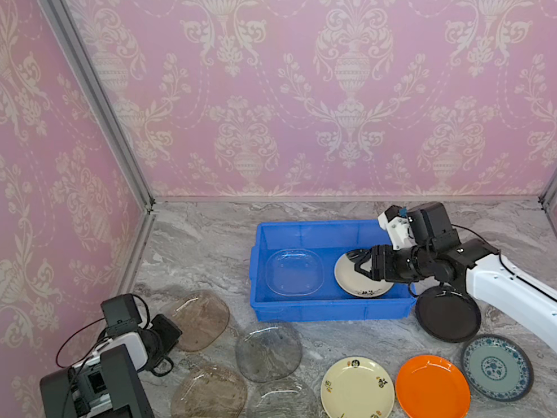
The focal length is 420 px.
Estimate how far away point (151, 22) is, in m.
0.882
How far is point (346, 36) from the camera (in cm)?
90.6
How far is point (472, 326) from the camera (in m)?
0.957
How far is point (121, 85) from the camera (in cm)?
99.8
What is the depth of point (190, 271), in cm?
108.3
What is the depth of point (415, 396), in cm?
86.4
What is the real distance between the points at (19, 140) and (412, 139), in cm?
86.6
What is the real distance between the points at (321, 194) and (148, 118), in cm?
51.1
